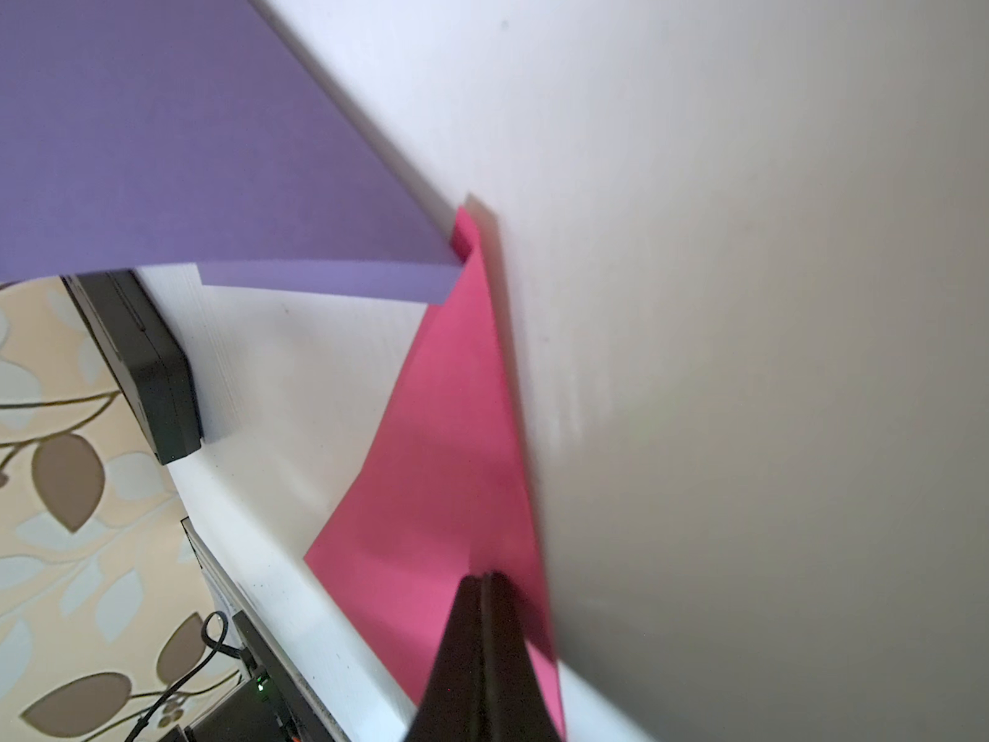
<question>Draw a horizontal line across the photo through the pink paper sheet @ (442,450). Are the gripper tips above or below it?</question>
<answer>below</answer>
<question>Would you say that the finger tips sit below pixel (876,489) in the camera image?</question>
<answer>yes</answer>
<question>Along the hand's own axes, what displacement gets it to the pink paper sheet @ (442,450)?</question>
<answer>left: 8 millimetres, up: 35 millimetres and forward: 7 millimetres</answer>
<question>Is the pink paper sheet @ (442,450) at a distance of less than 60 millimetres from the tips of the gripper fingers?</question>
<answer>yes</answer>
